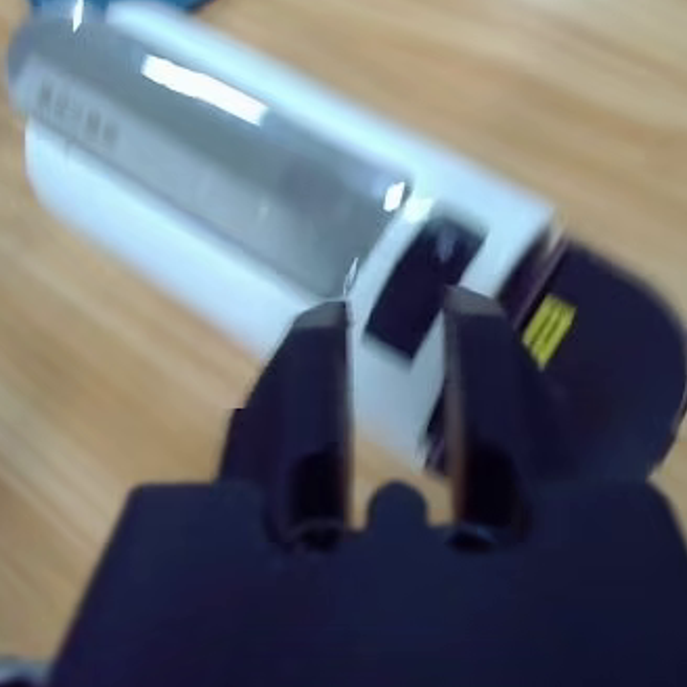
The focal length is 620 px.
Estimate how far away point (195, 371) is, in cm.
44.1
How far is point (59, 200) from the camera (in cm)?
24.6
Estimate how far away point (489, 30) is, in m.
0.451
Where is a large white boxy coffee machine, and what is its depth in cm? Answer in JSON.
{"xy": [262, 197], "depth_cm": 20.7}
